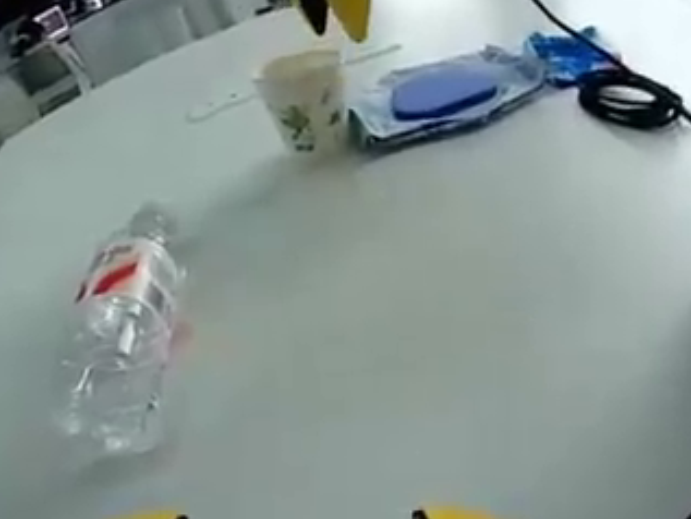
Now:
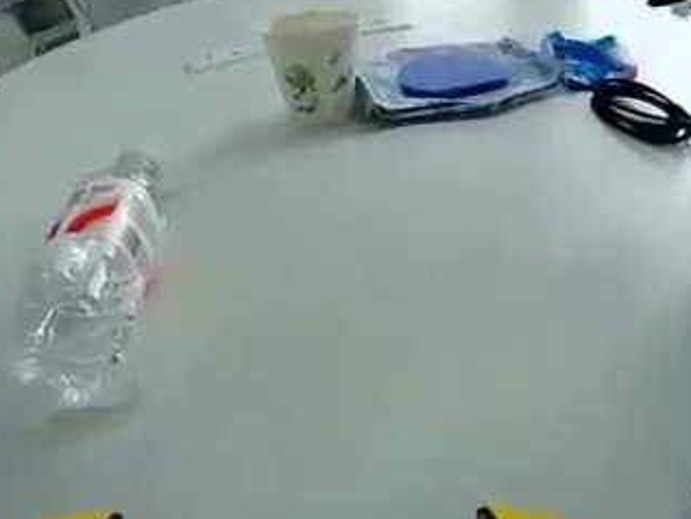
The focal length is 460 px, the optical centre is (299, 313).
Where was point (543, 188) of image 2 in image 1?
[539, 193]
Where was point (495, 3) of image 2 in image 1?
[477, 8]
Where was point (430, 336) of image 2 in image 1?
[441, 353]
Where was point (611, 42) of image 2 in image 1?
[592, 32]
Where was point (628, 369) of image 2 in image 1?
[635, 359]
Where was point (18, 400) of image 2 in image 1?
[63, 451]
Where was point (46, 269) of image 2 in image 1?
[79, 330]
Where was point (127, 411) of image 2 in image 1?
[166, 452]
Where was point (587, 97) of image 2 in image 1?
[574, 93]
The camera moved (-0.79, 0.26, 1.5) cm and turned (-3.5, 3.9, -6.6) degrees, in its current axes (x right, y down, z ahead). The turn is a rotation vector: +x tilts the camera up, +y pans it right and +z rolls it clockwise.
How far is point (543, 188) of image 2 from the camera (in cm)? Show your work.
Match in image 1: (539, 193)
Lens distortion: too large to triangulate
Estimated depth ≈ 25.9 cm
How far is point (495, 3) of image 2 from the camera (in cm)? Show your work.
Match in image 1: (477, 8)
Lens distortion: too large to triangulate
Estimated depth ≈ 58.7 cm
